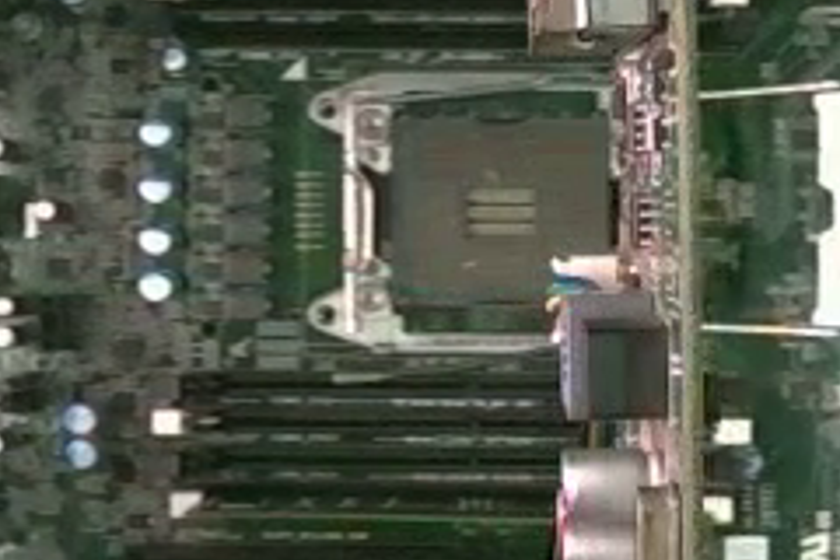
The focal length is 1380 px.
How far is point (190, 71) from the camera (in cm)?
37.2
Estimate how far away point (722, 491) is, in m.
0.376
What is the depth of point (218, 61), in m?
0.372
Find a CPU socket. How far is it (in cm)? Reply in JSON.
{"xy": [474, 166], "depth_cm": 37.2}
